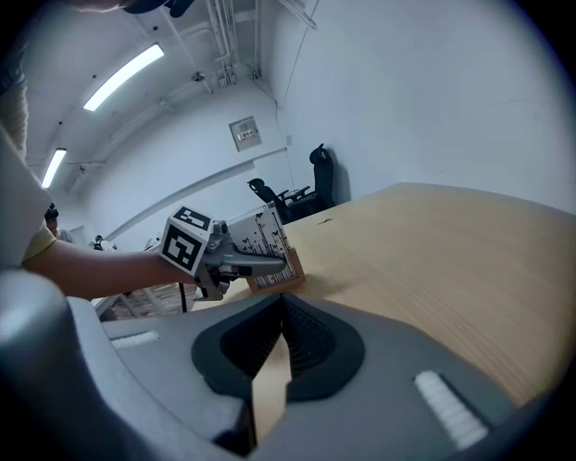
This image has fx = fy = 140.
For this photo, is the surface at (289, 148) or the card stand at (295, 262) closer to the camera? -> the card stand at (295, 262)
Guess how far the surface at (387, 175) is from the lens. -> 2.3 feet
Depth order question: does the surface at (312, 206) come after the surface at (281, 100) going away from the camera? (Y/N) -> N
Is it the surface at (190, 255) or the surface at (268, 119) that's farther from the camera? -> the surface at (268, 119)
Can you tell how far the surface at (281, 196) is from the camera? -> 7.3 feet
